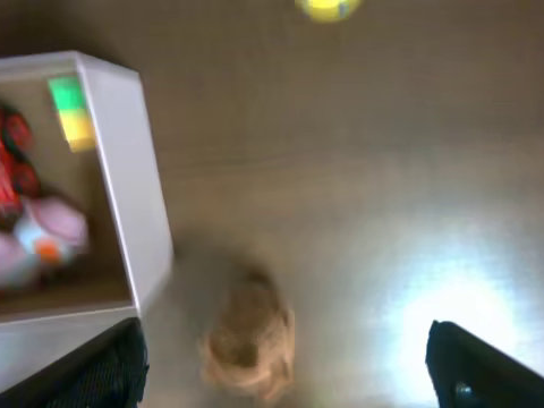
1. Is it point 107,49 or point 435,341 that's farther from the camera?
point 107,49
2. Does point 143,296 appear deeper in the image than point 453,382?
yes
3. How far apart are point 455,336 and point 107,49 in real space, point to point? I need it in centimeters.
36.6
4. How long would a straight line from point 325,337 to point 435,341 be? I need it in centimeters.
33.1
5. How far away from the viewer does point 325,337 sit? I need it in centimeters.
40.0
